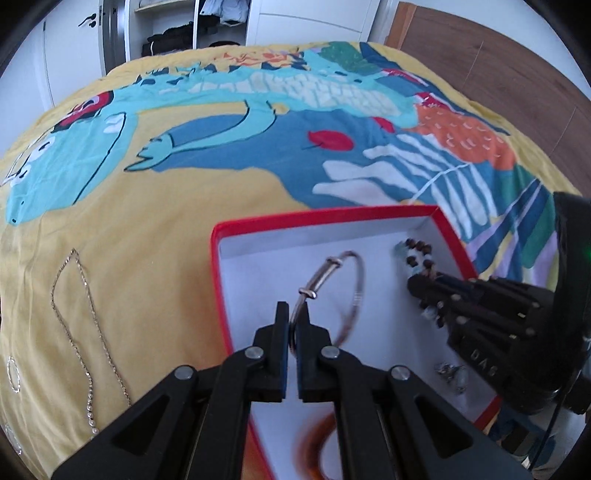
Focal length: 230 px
Is the point at (x=231, y=184) farther from the camera than the point at (x=330, y=97), or is it the other way around? Use a full sentence.
Depth comparison of the point at (x=231, y=184) and the point at (x=330, y=97): the farther is the point at (x=330, y=97).
How far off is the point at (x=279, y=415) from whoever took this picture? Use a full sentence.
From where the picture was taken, the point at (x=279, y=415) is about 4.4 inches away.
Relative to the camera, is the point at (x=457, y=374) farther off than the point at (x=273, y=361)? Reply YES or NO.
YES
Roughly how far is the point at (x=279, y=415) from the point at (x=457, y=374) in the actual scene? Use a full sentence.
The segment joining the point at (x=279, y=415) and the point at (x=457, y=374) has a length of 5.7 inches.
What's the camera's distance to the point at (x=274, y=337)? Tell me briefly.
The depth of the point at (x=274, y=337) is 3.6 inches.
